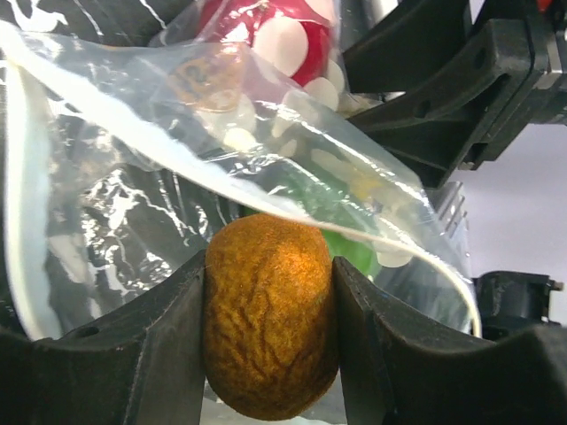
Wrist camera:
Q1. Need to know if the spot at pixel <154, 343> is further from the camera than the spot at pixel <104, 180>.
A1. no

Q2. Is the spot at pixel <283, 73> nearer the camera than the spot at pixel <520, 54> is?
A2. no

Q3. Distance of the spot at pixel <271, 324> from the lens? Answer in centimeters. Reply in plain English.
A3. From the look of it, the spot at pixel <271, 324> is 10.7 centimeters from the camera.

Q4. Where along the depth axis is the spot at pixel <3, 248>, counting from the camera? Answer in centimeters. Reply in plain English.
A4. In camera coordinates, the spot at pixel <3, 248> has a depth of 14.8 centimeters.

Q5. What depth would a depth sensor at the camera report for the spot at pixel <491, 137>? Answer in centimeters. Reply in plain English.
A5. From where the picture was taken, the spot at pixel <491, 137> is about 17.6 centimeters away.

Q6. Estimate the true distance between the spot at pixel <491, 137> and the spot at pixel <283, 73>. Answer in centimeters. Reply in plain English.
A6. Going straight from the spot at pixel <491, 137> to the spot at pixel <283, 73> covers 10.0 centimeters.

